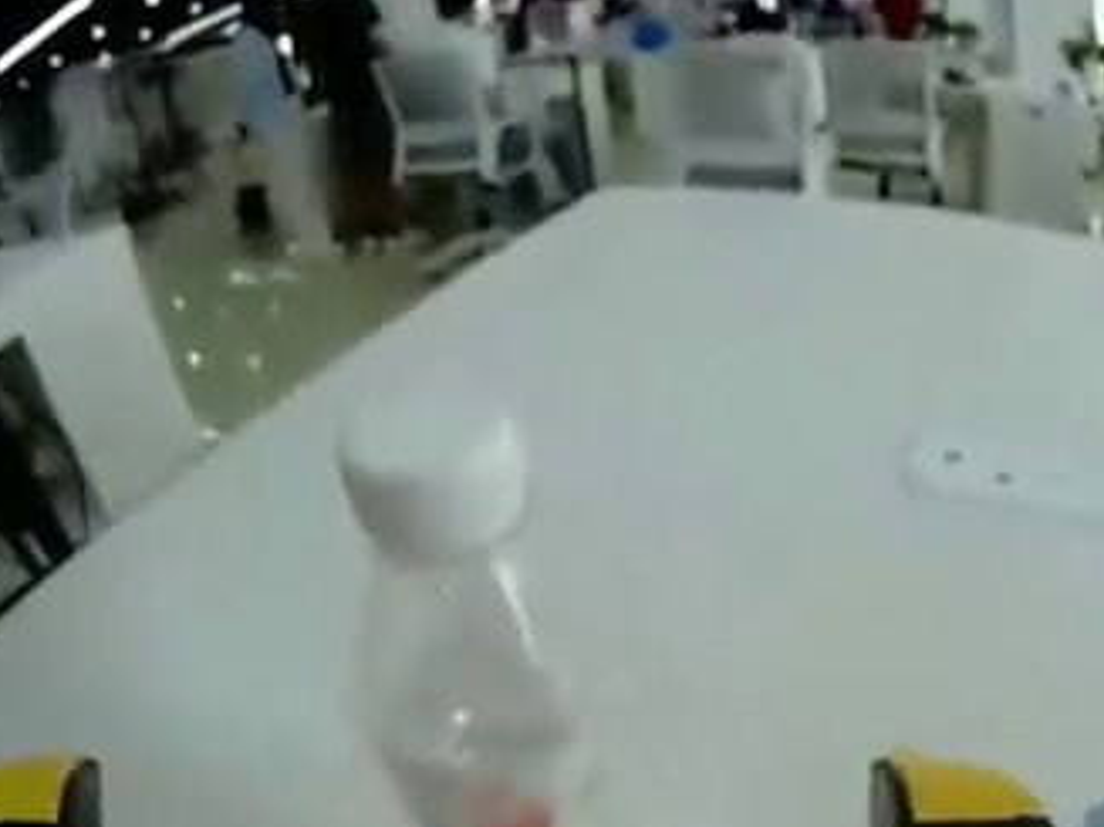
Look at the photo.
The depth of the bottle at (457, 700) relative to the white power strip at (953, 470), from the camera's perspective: closer.
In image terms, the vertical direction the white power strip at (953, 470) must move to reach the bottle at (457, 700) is down.
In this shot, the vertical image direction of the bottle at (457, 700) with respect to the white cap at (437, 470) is down.
